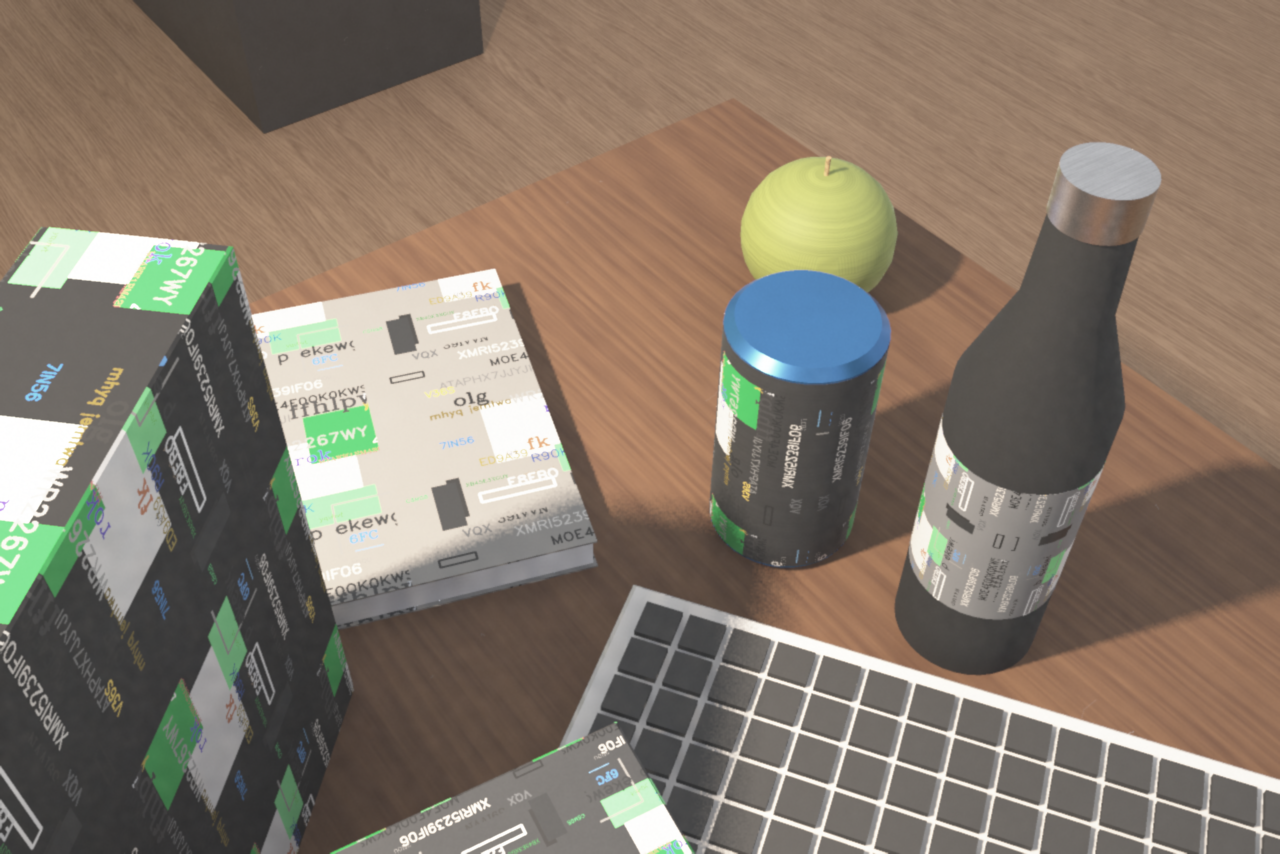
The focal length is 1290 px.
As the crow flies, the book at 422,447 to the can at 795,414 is 0.189 meters.
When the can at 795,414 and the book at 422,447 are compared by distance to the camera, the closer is the can.
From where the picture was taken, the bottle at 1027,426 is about 0.438 meters away.
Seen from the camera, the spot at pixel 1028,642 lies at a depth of 0.536 meters.
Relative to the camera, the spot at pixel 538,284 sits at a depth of 0.710 meters.
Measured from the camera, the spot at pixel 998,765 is 0.495 meters away.
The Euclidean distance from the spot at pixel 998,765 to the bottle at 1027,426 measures 0.142 meters.
